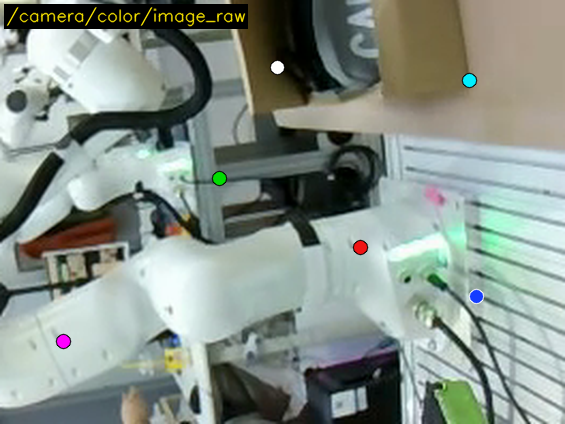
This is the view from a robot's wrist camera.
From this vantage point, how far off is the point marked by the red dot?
About 1011 millimetres.
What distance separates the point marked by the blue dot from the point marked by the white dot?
395 millimetres or so.
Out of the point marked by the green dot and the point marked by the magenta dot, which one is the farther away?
That would be the point marked by the green dot.
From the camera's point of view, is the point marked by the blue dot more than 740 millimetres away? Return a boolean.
True
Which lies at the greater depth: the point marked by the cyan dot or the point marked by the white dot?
The more distant is the point marked by the white dot.
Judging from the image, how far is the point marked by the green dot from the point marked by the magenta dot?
My estimate is 1562 millimetres.
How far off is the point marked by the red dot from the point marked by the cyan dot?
Roughly 379 millimetres.
